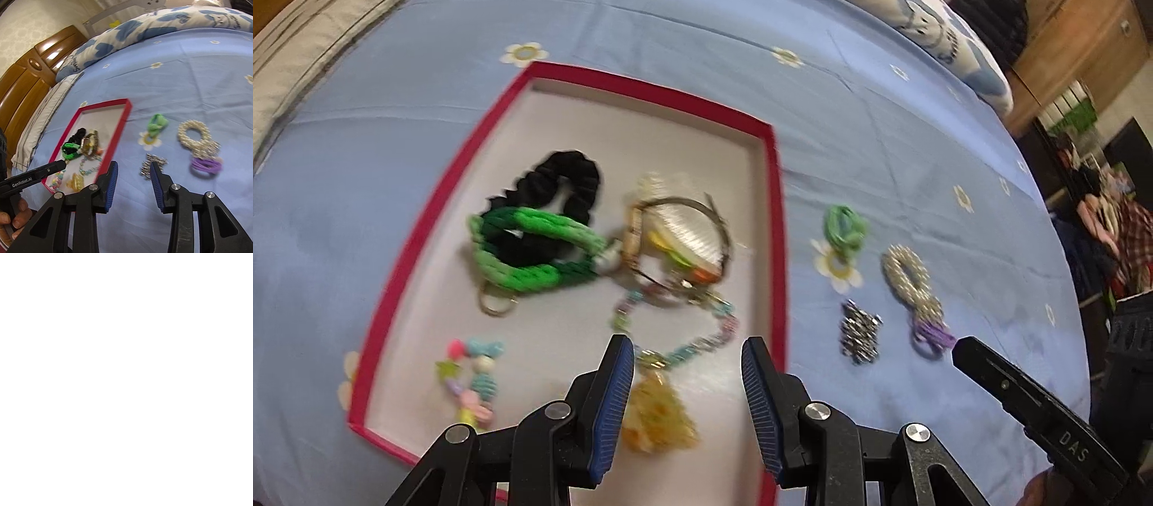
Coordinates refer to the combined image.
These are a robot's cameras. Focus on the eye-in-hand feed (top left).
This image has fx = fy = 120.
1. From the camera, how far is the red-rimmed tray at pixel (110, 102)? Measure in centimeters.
33cm
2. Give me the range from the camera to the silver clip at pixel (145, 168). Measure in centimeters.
19cm
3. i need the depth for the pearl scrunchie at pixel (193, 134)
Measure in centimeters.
19cm
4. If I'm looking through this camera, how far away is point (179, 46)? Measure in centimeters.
41cm
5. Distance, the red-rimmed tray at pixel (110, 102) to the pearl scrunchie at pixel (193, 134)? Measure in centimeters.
24cm
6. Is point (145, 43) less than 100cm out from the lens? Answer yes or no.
Yes
